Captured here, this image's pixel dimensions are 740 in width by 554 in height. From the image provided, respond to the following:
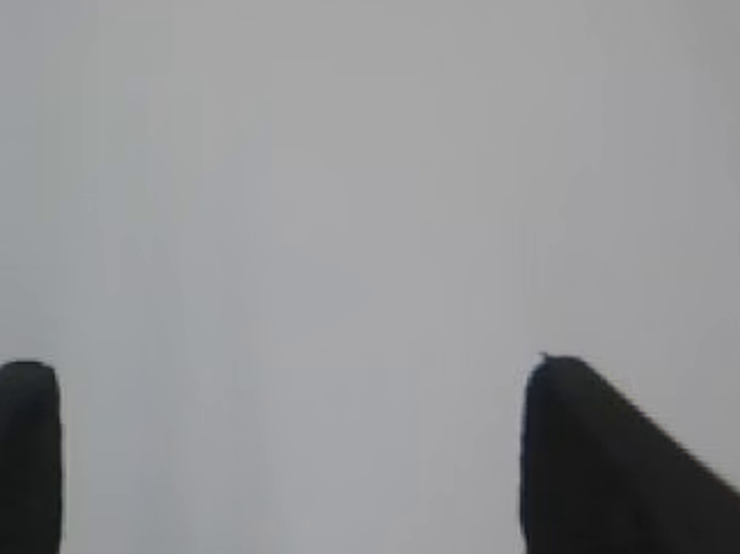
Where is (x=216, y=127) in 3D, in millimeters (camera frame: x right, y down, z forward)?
(-62, -61, 451)

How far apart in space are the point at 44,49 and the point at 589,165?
0.232m

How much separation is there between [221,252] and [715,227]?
0.190 m

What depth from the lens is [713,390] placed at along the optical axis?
1.346 feet

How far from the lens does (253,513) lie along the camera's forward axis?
1.211 feet

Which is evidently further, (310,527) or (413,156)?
(413,156)

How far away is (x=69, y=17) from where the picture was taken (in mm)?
475

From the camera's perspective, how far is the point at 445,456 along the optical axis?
0.386m

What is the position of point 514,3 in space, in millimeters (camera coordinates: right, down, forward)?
(65, -123, 505)

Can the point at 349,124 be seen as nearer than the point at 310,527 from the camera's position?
No

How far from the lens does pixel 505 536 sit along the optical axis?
1.228ft

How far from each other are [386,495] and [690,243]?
0.517ft

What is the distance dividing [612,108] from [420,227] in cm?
10.5

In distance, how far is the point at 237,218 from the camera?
1.403 ft

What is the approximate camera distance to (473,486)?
1.253ft

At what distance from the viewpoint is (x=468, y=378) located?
0.402 metres

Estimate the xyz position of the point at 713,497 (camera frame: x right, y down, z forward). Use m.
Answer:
(0.027, 0.017, 0.096)

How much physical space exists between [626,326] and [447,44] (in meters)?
0.148

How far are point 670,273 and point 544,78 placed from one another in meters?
0.102

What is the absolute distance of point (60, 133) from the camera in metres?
0.441
